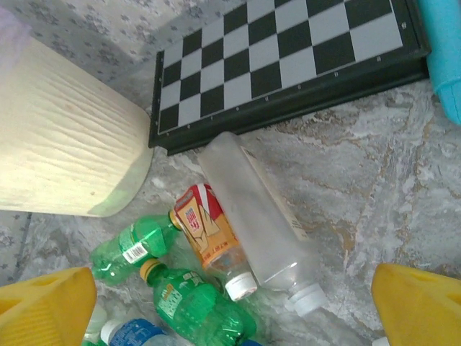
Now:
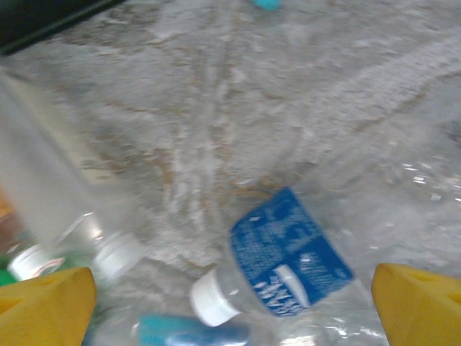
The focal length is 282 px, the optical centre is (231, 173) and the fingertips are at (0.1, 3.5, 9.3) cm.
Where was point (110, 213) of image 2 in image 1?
[306, 264]
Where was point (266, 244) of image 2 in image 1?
out of view
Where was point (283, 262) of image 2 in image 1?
out of view
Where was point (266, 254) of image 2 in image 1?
out of view
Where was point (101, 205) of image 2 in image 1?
[302, 257]
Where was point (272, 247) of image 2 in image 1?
out of view
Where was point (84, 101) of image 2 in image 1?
[287, 174]
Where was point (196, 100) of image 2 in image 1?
[382, 188]
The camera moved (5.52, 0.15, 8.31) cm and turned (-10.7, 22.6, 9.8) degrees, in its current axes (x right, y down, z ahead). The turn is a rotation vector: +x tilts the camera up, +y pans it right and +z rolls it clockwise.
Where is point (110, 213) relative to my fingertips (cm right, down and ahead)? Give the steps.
Match in image 1: (306, 264)
Lens distortion: small
Corrected for the turn = (306, 264) rotated by (10.7, -22.6, -9.8) degrees = (201, 203)
Disparity in x = 201 − 110 = 91 px
Pixels from centre = 201 − 231 = -30 px
Depth = (focal length × move right − pixels from centre × move ahead) / disparity = (282 × 5.52 − (-30) × 8.31) / 91 = (1556.64 − (-249.3)) / 91 = 1805.94 / 91 = 19.8 cm
Right of the camera = (x − centre x) × depth / focal length = (110 − 231) × 19.8 / 282 = -8.5 cm
Down from the camera = (y − centre y) × depth / focal length = (213 − 173) × 19.8 / 282 = 2.8 cm
From the fingertips = (right, down, depth) − fingertips = (-8.5, 2.8, 19.8) − (0.1, 3.5, 9.3) = (-8.6, -0.7, 10.5) cm
Between the fingers? no
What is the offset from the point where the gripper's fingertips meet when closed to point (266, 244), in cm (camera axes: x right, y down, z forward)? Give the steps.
Match in image 1: out of view, so can't triangulate
Depth ≈ 14.4 cm
Right of the camera = (x − centre x) × depth / focal length = (266 − 231) × 14.4 / 282 = 1.8 cm
Down from the camera = (y − centre y) × depth / focal length = (244 − 173) × 14.4 / 282 = 3.6 cm
From the fingertips = (right, down, depth) − fingertips = (1.8, 3.6, 14.4) − (0.1, 3.5, 9.3) = (1.7, 0.1, 5.1) cm
Between the fingers? no
